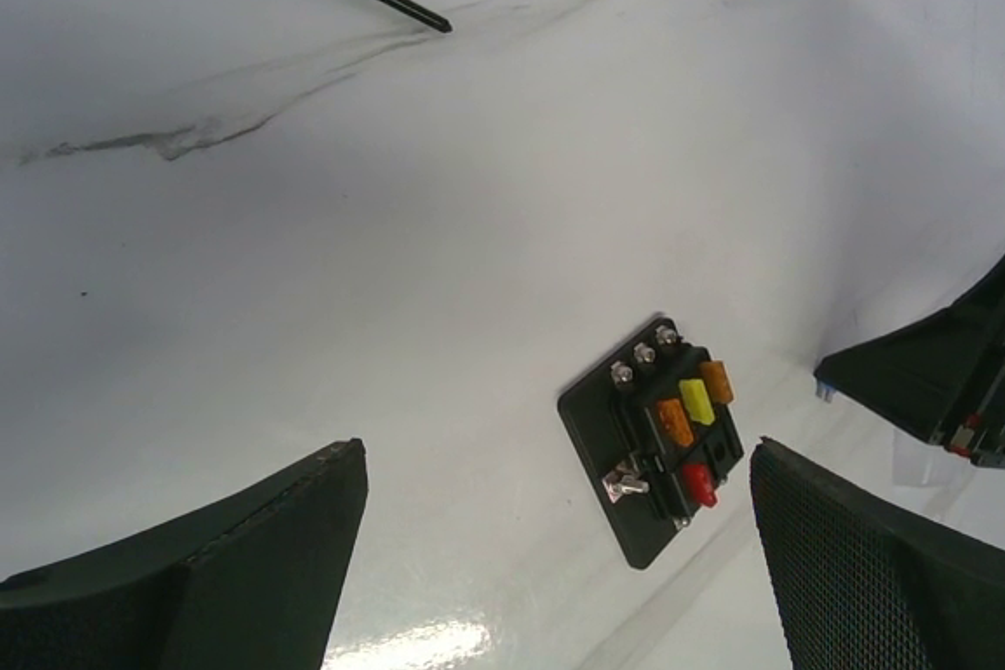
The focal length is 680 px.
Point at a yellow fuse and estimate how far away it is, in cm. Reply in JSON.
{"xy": [694, 397], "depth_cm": 26.8}
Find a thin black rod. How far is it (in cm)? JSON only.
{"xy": [431, 16], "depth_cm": 21.7}
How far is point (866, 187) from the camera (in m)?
0.412
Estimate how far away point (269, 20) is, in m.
0.189
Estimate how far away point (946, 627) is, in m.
0.074
